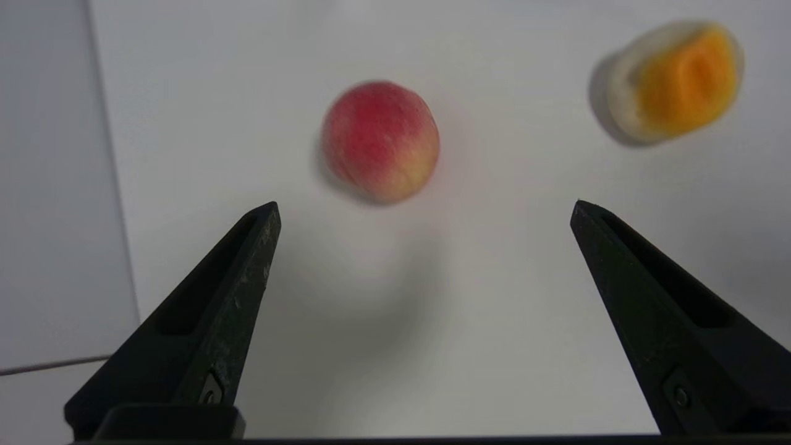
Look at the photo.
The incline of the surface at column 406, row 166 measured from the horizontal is 66°.
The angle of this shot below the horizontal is 70°.
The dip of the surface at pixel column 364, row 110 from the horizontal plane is 12°.
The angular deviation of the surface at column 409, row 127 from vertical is 40°.
